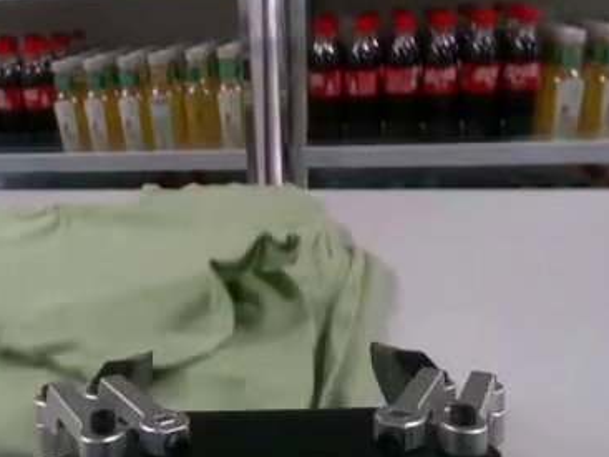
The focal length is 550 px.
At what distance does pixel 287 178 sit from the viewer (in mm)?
1104

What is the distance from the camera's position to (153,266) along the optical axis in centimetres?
41.1

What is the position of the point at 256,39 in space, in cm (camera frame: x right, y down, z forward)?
(-8.5, -32.4, 95.0)

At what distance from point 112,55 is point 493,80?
0.782 metres

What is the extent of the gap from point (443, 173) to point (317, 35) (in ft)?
1.432

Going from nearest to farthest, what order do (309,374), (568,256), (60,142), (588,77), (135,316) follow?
(309,374)
(135,316)
(568,256)
(588,77)
(60,142)

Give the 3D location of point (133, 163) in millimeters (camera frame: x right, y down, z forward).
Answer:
(-365, -137, 1144)

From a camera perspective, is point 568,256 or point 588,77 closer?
point 568,256

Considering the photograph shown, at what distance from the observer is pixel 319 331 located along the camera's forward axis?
321 mm

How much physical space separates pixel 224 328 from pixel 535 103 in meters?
0.932

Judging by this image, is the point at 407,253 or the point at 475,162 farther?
the point at 475,162

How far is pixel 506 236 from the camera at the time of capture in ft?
1.525

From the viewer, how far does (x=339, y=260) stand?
1.275ft

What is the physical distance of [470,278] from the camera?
397 millimetres

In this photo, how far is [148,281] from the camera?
38.0cm

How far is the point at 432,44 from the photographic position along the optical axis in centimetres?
104.4

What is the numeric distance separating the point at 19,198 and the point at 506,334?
1.750 ft

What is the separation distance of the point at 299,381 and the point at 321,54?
87.4cm

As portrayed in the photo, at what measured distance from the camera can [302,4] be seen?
105.4 centimetres

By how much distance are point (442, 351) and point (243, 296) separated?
0.401ft

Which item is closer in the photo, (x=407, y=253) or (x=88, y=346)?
(x=88, y=346)

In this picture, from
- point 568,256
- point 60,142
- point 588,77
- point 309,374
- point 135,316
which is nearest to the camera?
point 309,374

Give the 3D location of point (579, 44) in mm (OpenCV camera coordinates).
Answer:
(475, -319, 1011)
